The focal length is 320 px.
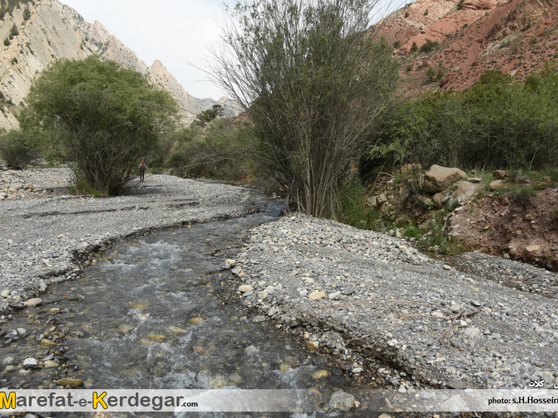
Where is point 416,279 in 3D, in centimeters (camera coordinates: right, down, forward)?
(200, 102, 460)

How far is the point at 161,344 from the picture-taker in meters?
3.47

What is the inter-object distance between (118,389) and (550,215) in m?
6.90

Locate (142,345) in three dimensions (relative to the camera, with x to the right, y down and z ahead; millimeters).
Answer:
(-1449, 1459, 3422)

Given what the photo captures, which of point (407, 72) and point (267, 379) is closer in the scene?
point (267, 379)

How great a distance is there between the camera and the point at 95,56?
1452cm

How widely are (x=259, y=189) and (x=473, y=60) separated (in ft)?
119

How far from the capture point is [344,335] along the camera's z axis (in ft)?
11.2

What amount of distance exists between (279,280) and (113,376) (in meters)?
2.49

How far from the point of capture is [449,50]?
40.4 meters

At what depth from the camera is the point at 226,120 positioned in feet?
33.1

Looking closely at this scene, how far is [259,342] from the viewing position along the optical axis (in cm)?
353

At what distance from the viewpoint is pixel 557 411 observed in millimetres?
2304

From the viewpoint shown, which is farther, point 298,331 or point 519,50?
point 519,50

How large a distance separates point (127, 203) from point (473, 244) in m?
11.2

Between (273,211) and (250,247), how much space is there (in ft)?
15.5

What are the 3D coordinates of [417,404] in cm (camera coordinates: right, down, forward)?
(110, 156, 253)

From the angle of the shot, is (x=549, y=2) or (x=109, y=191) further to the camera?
(x=549, y=2)

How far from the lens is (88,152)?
13.2 m

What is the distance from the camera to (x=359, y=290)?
4.25 meters

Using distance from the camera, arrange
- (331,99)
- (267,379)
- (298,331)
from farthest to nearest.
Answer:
(331,99)
(298,331)
(267,379)

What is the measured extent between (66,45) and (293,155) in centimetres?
9246

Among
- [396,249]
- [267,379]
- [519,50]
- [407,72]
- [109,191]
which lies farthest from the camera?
[519,50]
